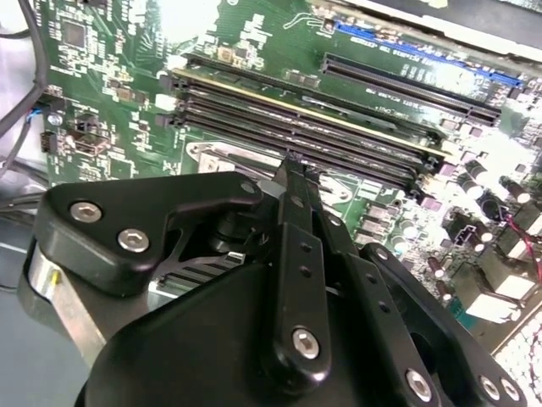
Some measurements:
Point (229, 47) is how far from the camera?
Looks like 17.1cm.
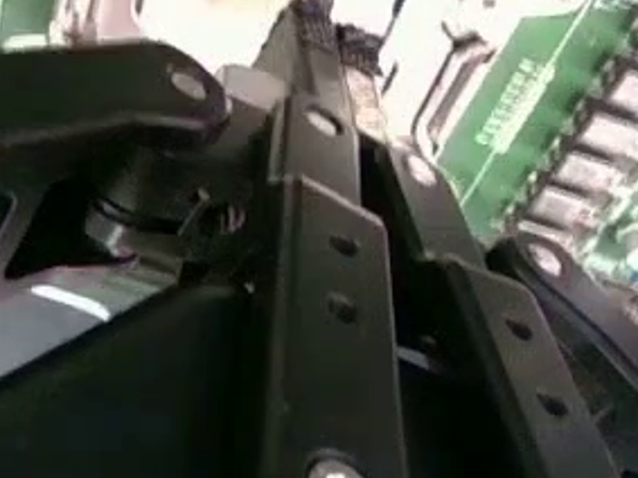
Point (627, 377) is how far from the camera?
Looks like 10.8cm.
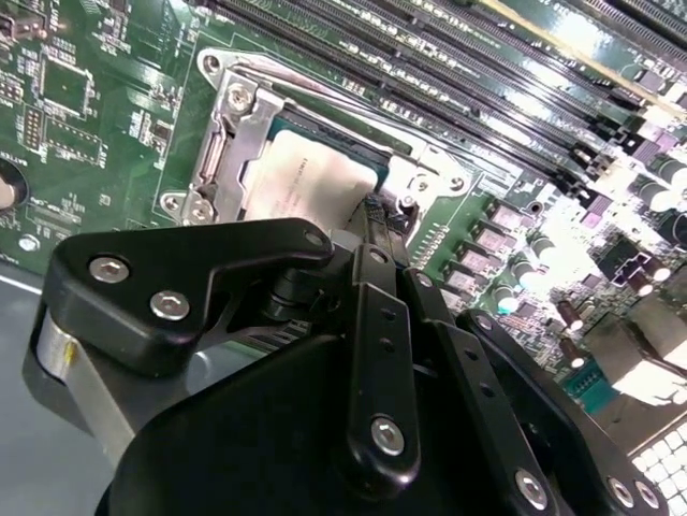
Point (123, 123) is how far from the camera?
Looks like 15.2cm.
